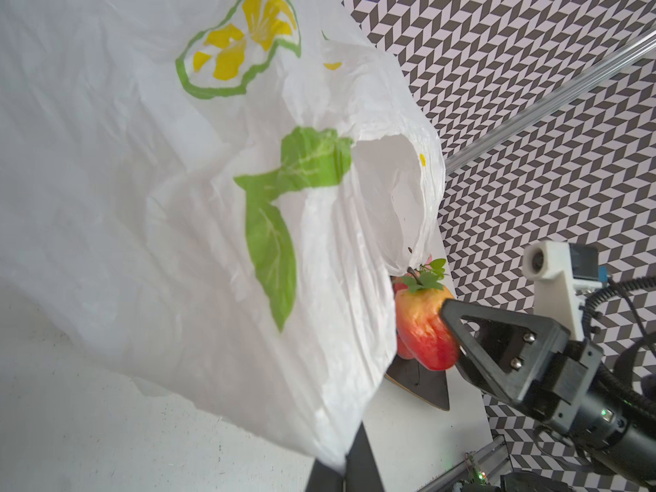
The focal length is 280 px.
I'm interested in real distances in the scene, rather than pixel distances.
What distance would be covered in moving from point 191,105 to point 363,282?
93mm

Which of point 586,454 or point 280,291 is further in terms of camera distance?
point 586,454

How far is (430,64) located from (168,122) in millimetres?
690

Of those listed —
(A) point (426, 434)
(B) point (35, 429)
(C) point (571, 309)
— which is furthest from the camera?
(A) point (426, 434)

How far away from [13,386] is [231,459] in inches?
5.95

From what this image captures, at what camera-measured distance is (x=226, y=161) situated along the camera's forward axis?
93 millimetres

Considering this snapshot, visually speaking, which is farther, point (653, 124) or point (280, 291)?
point (653, 124)

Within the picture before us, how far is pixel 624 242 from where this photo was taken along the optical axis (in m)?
0.606

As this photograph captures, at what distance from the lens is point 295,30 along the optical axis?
11.8 centimetres

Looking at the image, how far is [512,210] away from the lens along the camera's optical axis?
78.7 centimetres

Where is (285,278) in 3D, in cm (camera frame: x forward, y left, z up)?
(7.2, 1.1, -0.8)

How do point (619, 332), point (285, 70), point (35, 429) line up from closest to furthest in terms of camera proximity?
point (285, 70)
point (35, 429)
point (619, 332)

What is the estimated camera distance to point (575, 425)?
0.675ft

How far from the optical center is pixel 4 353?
15.9cm

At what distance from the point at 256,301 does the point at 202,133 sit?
66 millimetres

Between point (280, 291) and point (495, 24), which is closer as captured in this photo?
point (280, 291)

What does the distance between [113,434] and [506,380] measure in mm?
278

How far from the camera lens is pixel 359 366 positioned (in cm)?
7.0

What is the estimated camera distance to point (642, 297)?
555 mm

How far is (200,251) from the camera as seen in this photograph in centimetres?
8.5

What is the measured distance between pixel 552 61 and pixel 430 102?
0.275 metres

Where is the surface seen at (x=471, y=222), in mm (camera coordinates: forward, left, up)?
(855, -439, 65)

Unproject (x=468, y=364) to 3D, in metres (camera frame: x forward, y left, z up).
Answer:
(0.232, -0.120, -0.095)
